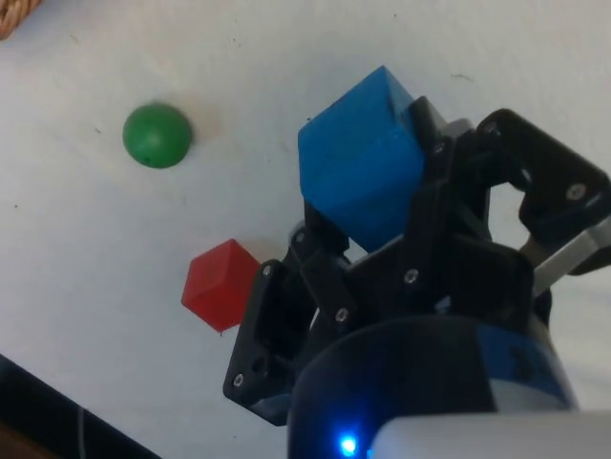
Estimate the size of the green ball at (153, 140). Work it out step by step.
True span ≈ 4.4 cm
Edges: (139, 162), (175, 108)
Span in the image = √((175 - 139)² + (162 - 108)²) = 65 px
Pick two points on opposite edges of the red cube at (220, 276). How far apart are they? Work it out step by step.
True span ≈ 7.4 cm
Edges: (206, 323), (232, 239)
Span in the image = √((232 - 206)² + (323 - 239)²) = 88 px
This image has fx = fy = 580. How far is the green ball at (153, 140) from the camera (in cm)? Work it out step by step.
Distance from the camera = focal length · true span / span in the image = 580 · 4.4 / 65 = 39.3 cm
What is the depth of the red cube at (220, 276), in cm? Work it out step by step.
Distance from the camera = focal length · true span / span in the image = 580 · 7.4 / 88 = 48.8 cm
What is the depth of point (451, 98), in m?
0.397
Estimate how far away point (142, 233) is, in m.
0.494
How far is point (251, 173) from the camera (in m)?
0.445
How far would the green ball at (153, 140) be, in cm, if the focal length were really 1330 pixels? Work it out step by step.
Distance from the camera = focal length · true span / span in the image = 1330 · 4.4 / 65 = 90.0 cm
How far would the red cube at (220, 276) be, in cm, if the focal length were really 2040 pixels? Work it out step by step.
Distance from the camera = focal length · true span / span in the image = 2040 · 7.4 / 88 = 171.5 cm
